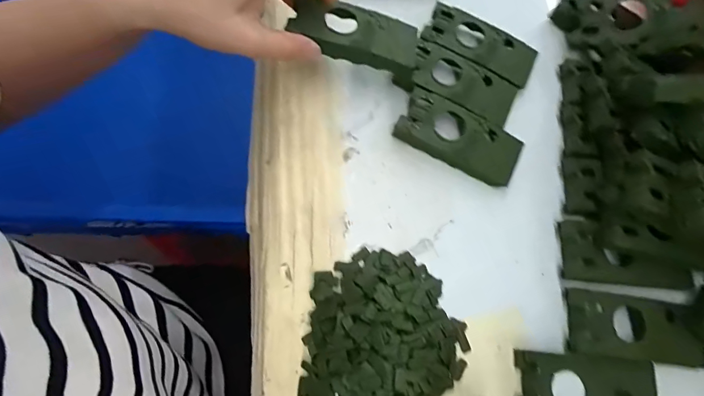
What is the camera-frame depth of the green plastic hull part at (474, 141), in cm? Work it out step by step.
Edges: (400, 116), (512, 172)
Real size across the line of sight ≈ 10.5 cm
Size in the image = sqrt((512 - 400)^2 + (172 - 116)^2) = 125 px
Focal length ≈ 380 px
Distance = focal length * real size / size in the image = 380 * 10.5 / 125 = 31.9 cm
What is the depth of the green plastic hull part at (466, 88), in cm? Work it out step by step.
Edges: (416, 61), (511, 106)
Real size across the line of sight ≈ 9.2 cm
Size in the image = sqrt((511 - 416)^2 + (106 - 61)^2) = 105 px
Distance = focal length * real size / size in the image = 380 * 9.2 / 105 = 33.3 cm
